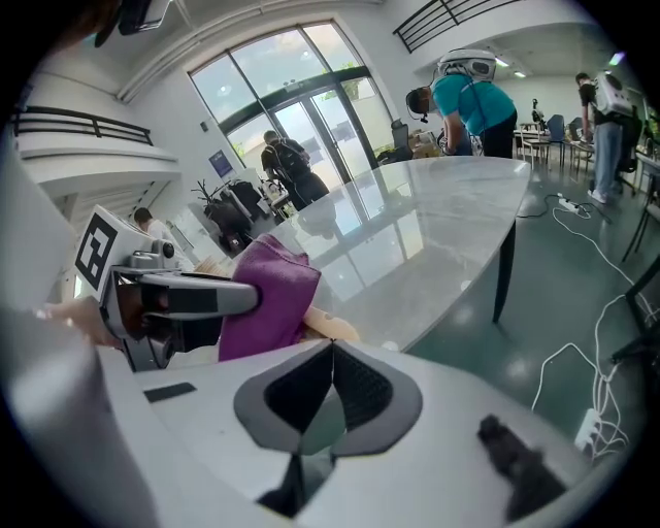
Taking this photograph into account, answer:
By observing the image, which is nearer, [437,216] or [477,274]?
[477,274]

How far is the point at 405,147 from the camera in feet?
7.835

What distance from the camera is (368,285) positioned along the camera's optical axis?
169 mm

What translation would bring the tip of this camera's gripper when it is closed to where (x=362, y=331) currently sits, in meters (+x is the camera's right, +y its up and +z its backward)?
(0.033, -0.007, -0.024)

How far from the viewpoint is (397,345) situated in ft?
0.350

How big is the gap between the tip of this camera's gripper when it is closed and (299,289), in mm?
47

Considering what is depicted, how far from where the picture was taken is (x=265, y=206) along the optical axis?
8.738 feet

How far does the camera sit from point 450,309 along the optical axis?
0.351ft

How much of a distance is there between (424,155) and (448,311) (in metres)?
3.846

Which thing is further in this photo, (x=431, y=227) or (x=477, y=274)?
(x=431, y=227)

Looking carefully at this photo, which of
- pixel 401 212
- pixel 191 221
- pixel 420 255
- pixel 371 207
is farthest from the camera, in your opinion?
pixel 191 221

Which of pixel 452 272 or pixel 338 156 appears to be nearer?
pixel 452 272

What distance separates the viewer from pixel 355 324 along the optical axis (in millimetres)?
139

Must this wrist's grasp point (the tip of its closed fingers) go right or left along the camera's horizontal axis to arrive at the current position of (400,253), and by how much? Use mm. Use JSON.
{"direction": "right", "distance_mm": 90}

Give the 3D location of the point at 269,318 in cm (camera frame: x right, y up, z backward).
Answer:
(-5.4, -4.6, -12.3)

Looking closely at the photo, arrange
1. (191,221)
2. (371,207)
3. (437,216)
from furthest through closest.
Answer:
(191,221) > (371,207) > (437,216)

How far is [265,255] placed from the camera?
14.6cm

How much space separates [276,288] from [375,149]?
428.2 cm

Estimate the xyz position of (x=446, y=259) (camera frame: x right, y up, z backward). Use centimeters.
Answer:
(11.7, 0.5, -14.2)

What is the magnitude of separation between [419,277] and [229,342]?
186 mm

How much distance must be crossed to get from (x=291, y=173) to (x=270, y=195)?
3.780 feet

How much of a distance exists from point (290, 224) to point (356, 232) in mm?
363

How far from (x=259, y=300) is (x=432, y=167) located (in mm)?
538

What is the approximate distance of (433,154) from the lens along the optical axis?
2553 mm

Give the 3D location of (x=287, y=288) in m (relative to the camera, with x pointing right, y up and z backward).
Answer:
(-0.040, -0.021, -0.132)

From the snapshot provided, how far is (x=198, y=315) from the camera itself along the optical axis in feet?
0.327
